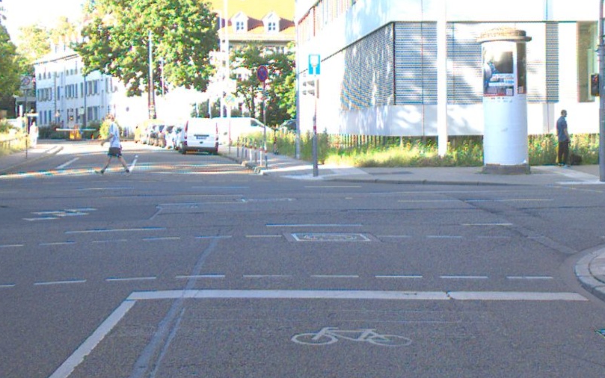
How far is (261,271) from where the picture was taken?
13.0 m

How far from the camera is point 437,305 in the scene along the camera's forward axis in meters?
10.8

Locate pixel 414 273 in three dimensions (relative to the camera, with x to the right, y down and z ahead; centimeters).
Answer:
(120, 86, 1295)

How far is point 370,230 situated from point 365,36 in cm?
3782

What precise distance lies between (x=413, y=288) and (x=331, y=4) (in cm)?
6042

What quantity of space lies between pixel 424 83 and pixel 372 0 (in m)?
6.09

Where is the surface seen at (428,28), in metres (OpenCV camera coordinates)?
(4.93, -5.97, 46.85)

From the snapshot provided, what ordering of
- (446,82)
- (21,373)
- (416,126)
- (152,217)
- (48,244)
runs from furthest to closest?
(416,126), (446,82), (152,217), (48,244), (21,373)

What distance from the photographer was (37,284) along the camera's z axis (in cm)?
1255

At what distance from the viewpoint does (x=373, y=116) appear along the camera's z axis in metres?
52.7

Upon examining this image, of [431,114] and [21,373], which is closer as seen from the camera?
[21,373]

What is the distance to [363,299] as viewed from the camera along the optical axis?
10906 millimetres

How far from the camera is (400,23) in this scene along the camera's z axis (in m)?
46.7

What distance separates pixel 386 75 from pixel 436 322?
1572 inches

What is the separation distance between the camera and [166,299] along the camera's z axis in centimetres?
1110

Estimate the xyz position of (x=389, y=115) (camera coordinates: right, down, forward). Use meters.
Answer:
(3.47, -2.78, 47.66)

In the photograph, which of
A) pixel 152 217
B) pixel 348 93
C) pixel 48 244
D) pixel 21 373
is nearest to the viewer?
pixel 21 373

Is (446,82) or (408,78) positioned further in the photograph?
(408,78)

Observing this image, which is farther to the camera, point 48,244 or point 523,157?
point 523,157

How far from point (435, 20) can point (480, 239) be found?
31264 millimetres

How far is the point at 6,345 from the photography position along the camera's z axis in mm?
9064

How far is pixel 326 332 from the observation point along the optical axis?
30.5 ft

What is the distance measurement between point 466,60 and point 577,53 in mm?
11101
